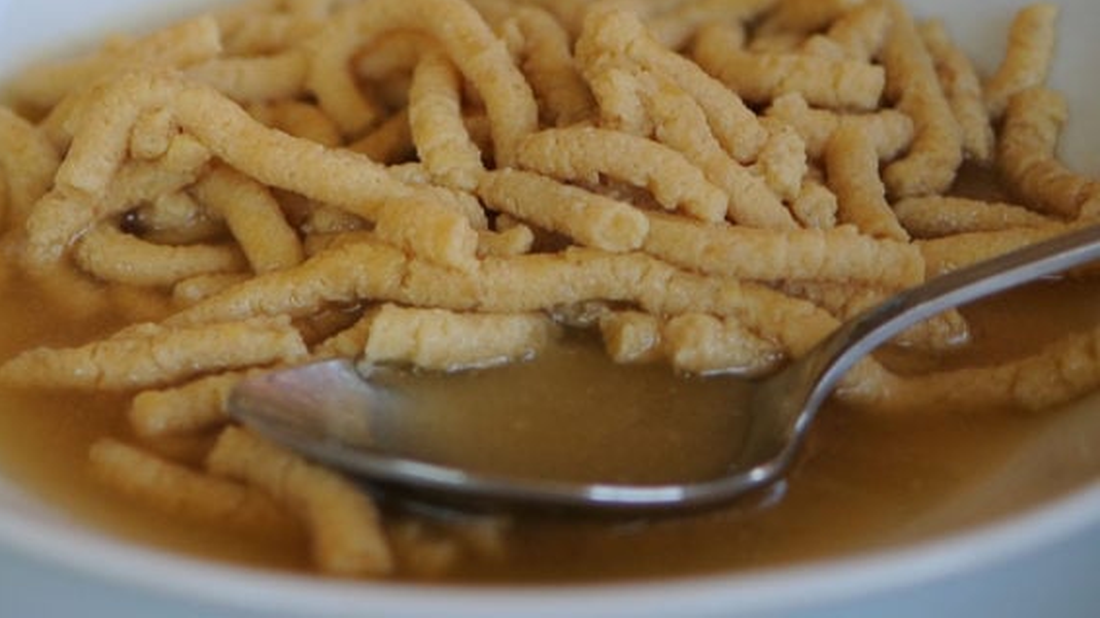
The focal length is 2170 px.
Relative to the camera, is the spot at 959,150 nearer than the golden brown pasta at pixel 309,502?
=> No.
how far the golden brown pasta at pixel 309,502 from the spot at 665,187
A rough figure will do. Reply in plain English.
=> approx 7 cm
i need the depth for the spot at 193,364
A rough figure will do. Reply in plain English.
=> Estimated at 29 cm.
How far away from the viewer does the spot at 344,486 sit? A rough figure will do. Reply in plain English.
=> Its depth is about 26 cm.
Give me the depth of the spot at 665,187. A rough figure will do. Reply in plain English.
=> It's roughly 30 cm from the lens.
